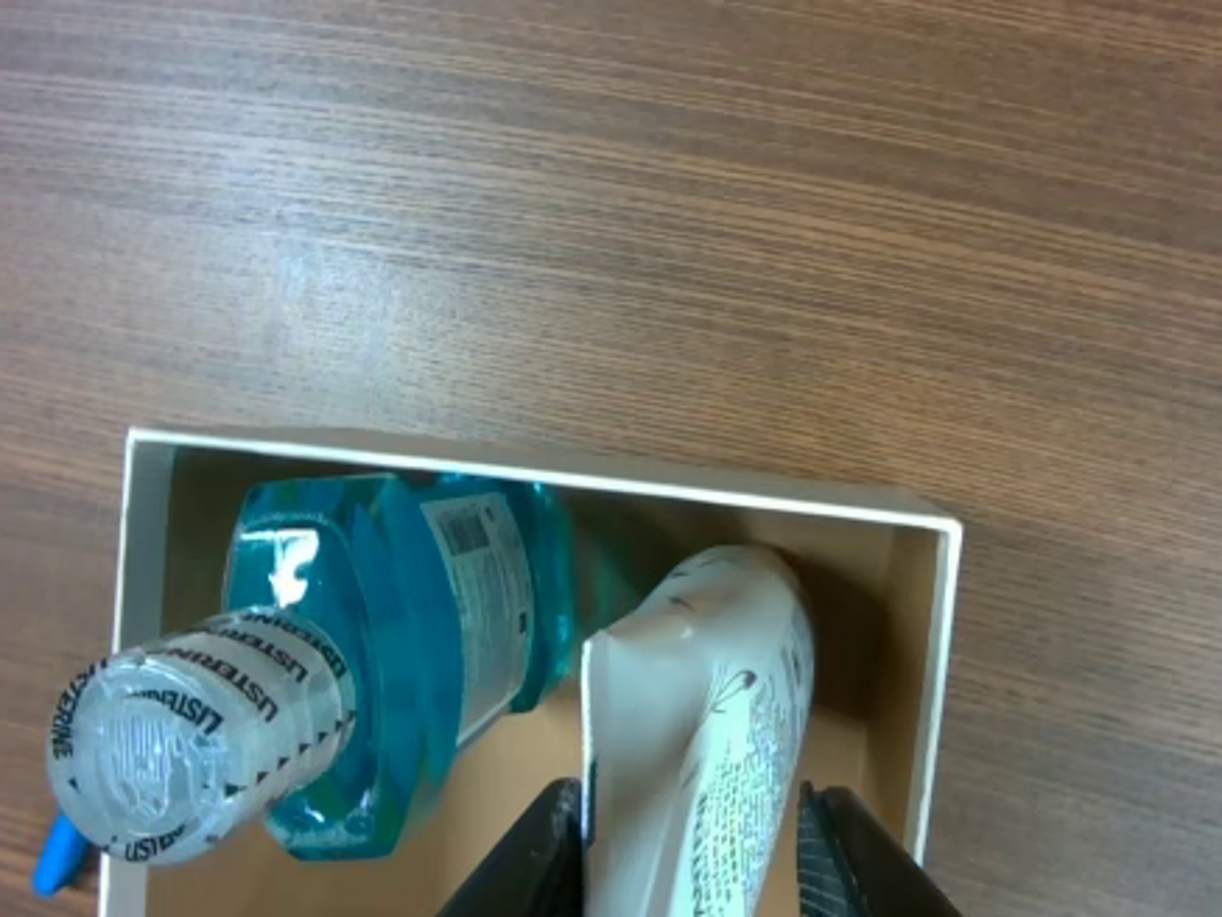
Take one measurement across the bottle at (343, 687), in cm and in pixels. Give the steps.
Real span ≈ 5.7 cm
Edge pixels: (227, 571), (441, 784)
Span in the image = √((441 - 227)² + (784 - 571)²) = 302 px
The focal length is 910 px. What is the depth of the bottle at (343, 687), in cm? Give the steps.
Distance from the camera = focal length × real span / span in the image = 910 × 5.7 / 302 = 17.2 cm
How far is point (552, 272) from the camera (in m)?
0.291
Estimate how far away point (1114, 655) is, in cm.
28.4
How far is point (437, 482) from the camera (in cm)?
20.5
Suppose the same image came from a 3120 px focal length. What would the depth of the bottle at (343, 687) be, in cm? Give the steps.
Distance from the camera = focal length × real span / span in the image = 3120 × 5.7 / 302 = 58.9 cm
